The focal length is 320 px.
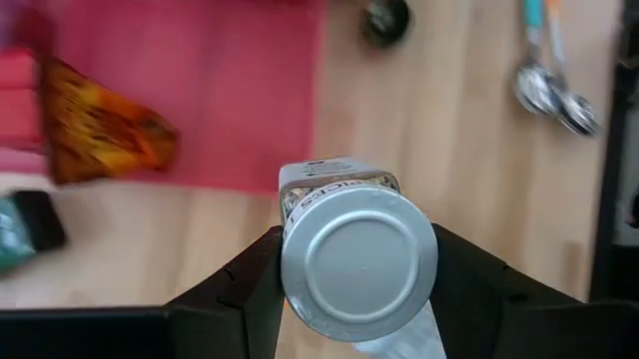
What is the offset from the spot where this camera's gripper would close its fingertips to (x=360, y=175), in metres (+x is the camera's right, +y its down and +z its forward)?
(0.003, -0.022, 0.004)

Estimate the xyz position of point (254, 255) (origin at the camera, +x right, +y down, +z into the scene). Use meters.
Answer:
(-0.017, 0.018, 0.082)

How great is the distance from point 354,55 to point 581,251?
275mm

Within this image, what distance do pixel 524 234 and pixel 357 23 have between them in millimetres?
248

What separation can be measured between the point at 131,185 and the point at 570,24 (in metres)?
0.436

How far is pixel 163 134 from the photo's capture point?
27.8 centimetres

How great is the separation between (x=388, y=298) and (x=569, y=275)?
0.293m

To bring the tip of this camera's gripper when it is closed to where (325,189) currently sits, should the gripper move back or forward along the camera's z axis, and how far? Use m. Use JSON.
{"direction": "back", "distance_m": 0.018}

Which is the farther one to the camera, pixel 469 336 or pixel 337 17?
pixel 337 17

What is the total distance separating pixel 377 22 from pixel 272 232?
0.788 ft

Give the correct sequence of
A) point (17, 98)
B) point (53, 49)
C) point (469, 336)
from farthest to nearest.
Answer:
1. point (53, 49)
2. point (17, 98)
3. point (469, 336)

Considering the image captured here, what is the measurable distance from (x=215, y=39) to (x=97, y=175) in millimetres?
165

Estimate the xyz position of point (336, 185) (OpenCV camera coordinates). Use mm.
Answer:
(4, 1, 93)

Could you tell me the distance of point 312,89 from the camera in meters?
0.297

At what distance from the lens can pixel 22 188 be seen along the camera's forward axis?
0.293 metres

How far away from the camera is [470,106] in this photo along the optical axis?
0.977ft

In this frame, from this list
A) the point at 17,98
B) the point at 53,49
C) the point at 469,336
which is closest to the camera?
the point at 469,336

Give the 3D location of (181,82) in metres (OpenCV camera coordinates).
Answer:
(-0.130, -0.093, 0.298)

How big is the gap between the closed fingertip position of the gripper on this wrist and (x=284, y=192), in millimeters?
29

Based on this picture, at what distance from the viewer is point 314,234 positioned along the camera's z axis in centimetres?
8.7

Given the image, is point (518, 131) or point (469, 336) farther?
point (518, 131)

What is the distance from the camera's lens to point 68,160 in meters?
0.187

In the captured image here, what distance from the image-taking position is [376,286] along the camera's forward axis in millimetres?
89

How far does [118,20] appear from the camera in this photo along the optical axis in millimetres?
299

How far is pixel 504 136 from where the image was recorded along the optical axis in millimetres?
296

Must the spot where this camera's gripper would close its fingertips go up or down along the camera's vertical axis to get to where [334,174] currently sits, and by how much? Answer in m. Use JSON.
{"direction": "up", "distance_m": 0.022}

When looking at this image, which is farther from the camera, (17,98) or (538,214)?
(538,214)
